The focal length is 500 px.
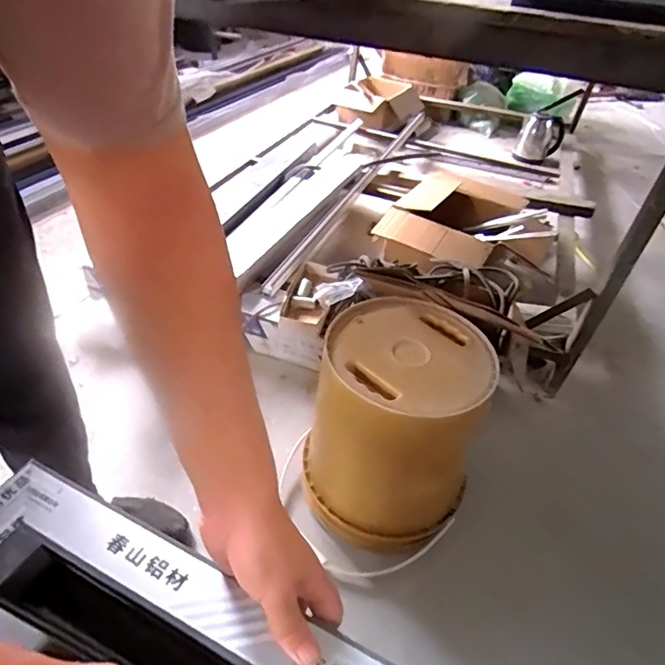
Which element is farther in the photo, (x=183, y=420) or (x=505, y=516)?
(x=505, y=516)

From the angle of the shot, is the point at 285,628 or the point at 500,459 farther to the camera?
the point at 500,459

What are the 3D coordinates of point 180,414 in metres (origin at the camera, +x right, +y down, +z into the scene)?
(-0.099, 0.053, 0.326)

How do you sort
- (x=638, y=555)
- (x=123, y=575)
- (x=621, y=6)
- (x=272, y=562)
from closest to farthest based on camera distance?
1. (x=272, y=562)
2. (x=123, y=575)
3. (x=621, y=6)
4. (x=638, y=555)

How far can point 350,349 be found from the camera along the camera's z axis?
78.5 centimetres

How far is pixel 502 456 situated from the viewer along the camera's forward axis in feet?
4.13

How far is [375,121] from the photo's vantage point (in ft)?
7.20

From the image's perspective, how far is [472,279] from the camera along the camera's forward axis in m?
1.12

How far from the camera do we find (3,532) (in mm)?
396

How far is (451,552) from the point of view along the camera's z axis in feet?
4.11

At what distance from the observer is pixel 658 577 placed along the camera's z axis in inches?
41.18

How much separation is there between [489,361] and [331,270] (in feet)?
1.67

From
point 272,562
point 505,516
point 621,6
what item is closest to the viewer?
point 272,562

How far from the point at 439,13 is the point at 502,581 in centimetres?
116.5

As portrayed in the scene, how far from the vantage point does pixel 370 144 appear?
222.5 cm

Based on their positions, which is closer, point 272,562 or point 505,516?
point 272,562

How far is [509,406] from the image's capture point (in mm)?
1259

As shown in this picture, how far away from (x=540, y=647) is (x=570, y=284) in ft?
2.91

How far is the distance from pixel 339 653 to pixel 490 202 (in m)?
1.44

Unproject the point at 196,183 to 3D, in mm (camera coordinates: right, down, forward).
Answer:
(-81, -89, 298)

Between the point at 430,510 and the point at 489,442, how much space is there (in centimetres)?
51.5

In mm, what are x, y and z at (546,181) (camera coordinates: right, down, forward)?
(900, -636, 2110)

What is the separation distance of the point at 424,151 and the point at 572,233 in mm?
830
